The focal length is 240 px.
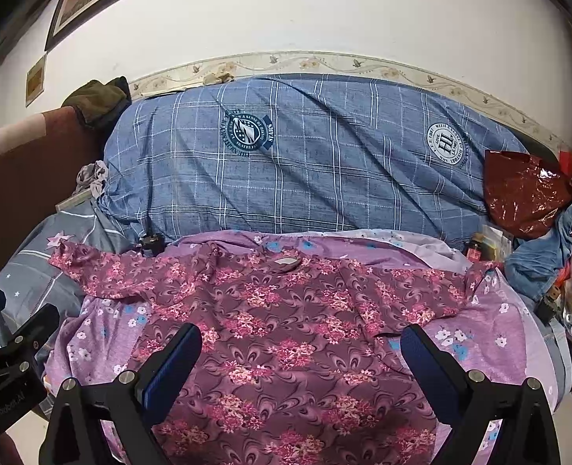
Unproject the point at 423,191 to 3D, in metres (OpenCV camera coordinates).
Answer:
(0.359, -0.116, 0.560)

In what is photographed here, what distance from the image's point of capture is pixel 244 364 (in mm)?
293

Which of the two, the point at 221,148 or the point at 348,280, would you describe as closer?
the point at 348,280

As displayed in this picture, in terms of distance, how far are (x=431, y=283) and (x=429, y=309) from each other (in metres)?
0.085

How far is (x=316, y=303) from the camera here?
0.404 meters

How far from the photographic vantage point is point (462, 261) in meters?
0.486

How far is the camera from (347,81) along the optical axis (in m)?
0.591

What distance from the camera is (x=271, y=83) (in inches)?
23.05

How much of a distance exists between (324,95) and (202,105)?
1.088 ft

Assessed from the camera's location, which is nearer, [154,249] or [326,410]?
[326,410]

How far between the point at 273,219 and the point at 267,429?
469 mm

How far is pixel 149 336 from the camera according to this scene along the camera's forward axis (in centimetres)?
33.1

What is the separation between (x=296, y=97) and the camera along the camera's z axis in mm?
567

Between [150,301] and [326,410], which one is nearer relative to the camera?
[326,410]

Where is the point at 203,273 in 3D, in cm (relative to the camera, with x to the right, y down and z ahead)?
(-16.8, 8.1, 46.7)

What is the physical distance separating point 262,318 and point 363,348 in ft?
0.554

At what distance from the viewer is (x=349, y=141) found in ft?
1.855

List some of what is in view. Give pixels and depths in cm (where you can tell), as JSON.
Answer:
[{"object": "red foil bag", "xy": [527, 190]}, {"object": "lilac flowered sheet", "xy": [491, 339], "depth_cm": 28.1}]
